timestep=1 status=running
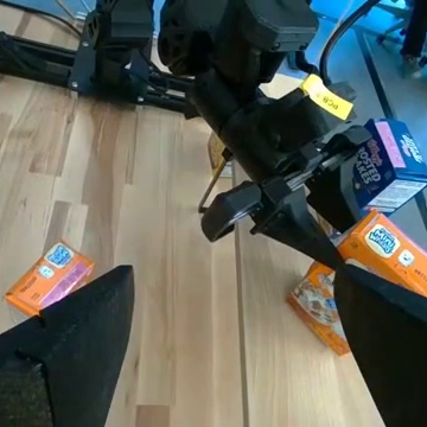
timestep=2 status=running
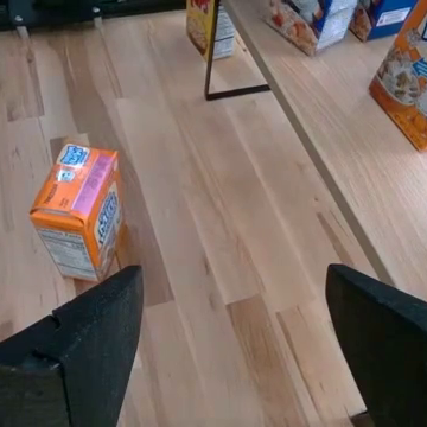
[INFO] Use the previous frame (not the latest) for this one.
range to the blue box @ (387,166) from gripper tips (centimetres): 28.9
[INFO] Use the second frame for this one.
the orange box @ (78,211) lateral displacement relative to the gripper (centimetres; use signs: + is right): -9.8
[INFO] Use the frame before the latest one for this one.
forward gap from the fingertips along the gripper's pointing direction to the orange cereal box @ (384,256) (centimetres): 15.3
